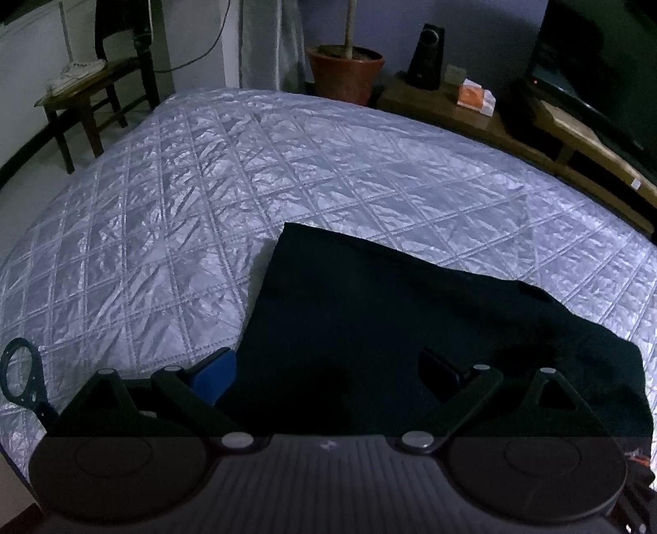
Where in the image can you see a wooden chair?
(82, 99)

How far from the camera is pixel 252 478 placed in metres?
0.049

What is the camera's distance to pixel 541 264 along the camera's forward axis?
296 millimetres

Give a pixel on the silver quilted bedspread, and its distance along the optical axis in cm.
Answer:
(205,185), 33.0 cm

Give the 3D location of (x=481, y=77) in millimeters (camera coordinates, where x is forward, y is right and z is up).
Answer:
(929, 628, 820)

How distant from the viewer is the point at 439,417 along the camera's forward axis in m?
0.069

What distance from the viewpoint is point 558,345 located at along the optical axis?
217 mm

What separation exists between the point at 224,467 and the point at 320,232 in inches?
9.32

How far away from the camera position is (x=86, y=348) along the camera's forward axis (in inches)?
8.27

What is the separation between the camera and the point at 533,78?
0.663 meters

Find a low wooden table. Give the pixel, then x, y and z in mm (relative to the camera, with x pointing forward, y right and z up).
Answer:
(435,103), at (840, 356, 578)

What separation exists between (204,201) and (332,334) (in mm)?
205

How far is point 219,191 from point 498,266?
0.314 m

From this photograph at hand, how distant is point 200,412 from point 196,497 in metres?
0.032

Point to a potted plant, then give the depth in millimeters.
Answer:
[345,70], 765 millimeters

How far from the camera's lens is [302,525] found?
0.038 m

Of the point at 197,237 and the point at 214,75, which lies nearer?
the point at 197,237

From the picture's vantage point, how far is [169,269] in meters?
0.262

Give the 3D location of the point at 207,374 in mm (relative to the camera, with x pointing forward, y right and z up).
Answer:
(116, -48, -38)

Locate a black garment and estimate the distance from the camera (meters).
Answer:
(411, 329), 0.238 meters

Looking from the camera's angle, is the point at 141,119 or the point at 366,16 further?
the point at 141,119

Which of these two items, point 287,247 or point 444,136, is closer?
point 287,247
